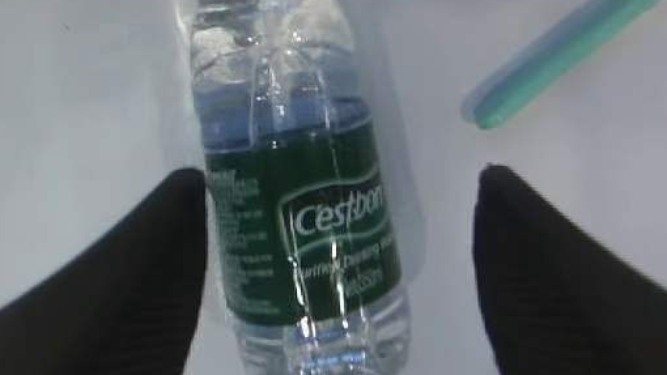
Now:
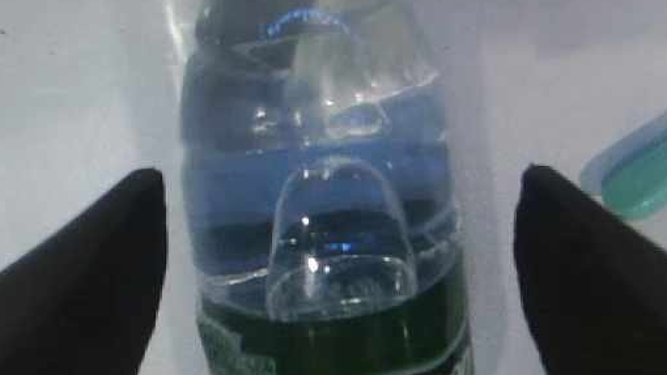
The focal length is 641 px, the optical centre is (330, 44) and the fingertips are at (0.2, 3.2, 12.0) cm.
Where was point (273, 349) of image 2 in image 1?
[255, 171]
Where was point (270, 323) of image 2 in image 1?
[252, 152]
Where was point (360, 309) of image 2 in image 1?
[304, 135]
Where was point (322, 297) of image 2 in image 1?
[281, 129]
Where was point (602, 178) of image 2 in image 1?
[475, 108]
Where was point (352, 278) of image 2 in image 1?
[299, 118]
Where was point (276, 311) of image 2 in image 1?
[255, 144]
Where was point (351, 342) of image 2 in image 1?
[299, 156]
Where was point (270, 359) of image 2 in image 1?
[254, 179]
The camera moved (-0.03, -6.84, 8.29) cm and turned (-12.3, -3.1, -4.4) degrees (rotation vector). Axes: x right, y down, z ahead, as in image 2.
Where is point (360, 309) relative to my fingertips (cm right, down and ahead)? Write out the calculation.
Match in image 1: (304, 135)
Lens distortion: small
Corrected for the turn = (304, 135) rotated by (12.3, 3.1, 4.4) degrees = (337, -4)
Parallax in y = -4 - 309 = -313 px
Pixels from centre = -4 - 44 = -48 px
Depth = (focal length * move down - pixels from centre * move ahead) / parallax = (641 * (-6.84) - (-48) * 8.29) / (-313) = (-4384.44 - (-397.92)) / (-313) = -3986.52 / (-313) = 12.7 cm
Right of the camera = (x - centre x) * depth / focal length = (360 - 330) * 12.7 / 641 = 0.6 cm
Down from the camera = (y - centre y) * depth / focal length = (309 - 44) * 12.7 / 641 = 5.3 cm
From the fingertips = (right, down, depth) - fingertips = (0.6, 5.3, 12.7) - (0.2, 3.2, 12.0) = (0.4, 2.1, 0.7) cm
Would the fingertips close on that exact spot? no
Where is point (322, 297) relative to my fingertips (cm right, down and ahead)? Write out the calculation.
Match in image 1: (281, 129)
Lens distortion: small
Corrected for the turn = (281, 129) rotated by (12.3, 3.1, 4.4) degrees = (315, -12)
Parallax in y = -12 - 297 = -309 px
Pixels from centre = -12 - 44 = -56 px
Depth = (focal length * move down - pixels from centre * move ahead) / parallax = (641 * (-6.84) - (-56) * 8.29) / (-309) = (-4384.44 - (-464.24)) / (-309) = -3920.2 / (-309) = 12.7 cm
Right of the camera = (x - centre x) * depth / focal length = (322 - 330) * 12.7 / 641 = -0.2 cm
Down from the camera = (y - centre y) * depth / focal length = (297 - 44) * 12.7 / 641 = 5.0 cm
From the fingertips = (right, down, depth) - fingertips = (-0.2, 5.0, 12.7) - (0.2, 3.2, 12.0) = (-0.4, 1.8, 0.7) cm
Would the fingertips close on that exact spot? no
